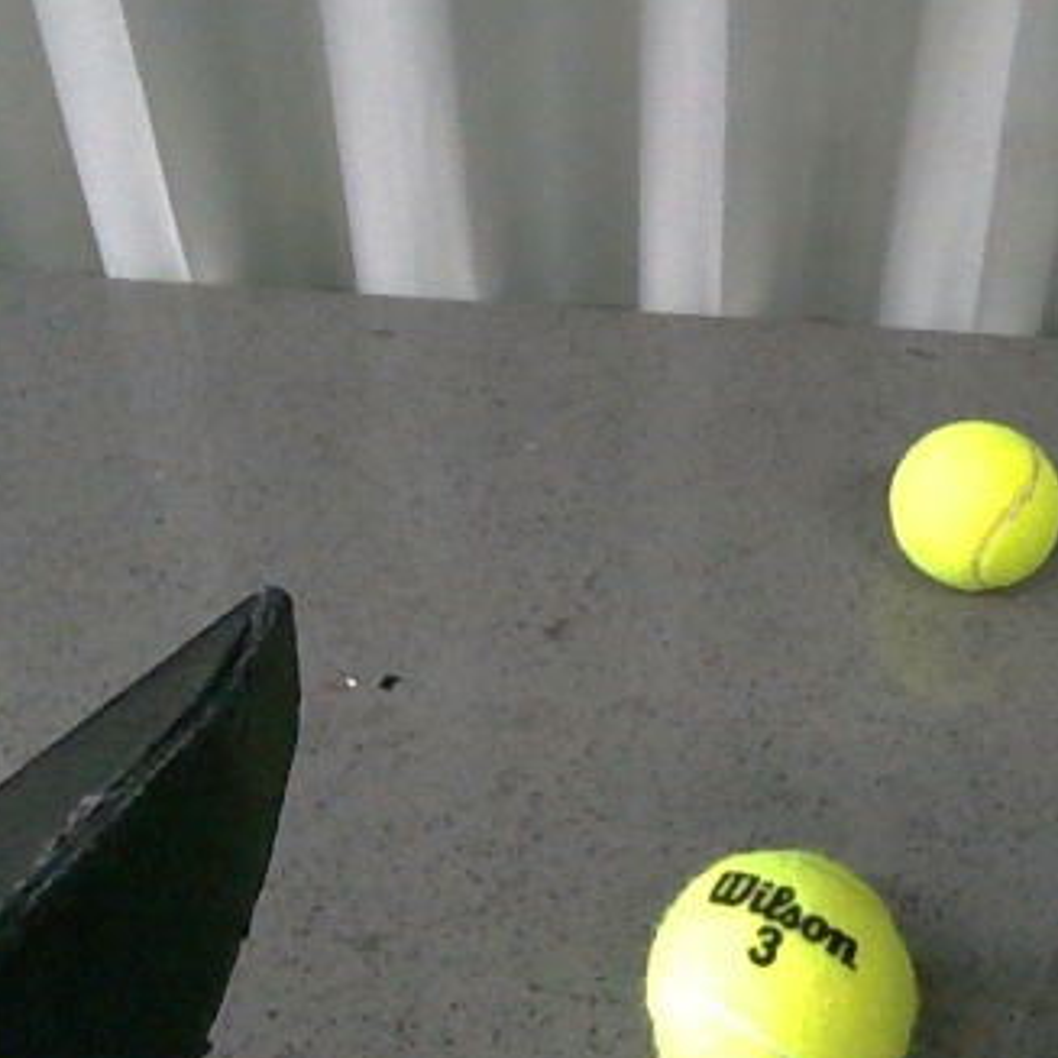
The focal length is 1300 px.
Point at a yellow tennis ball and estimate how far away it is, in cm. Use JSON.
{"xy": [778, 988], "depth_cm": 30.5}
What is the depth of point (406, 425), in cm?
59.9
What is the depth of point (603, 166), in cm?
67.5
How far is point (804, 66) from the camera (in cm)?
62.8
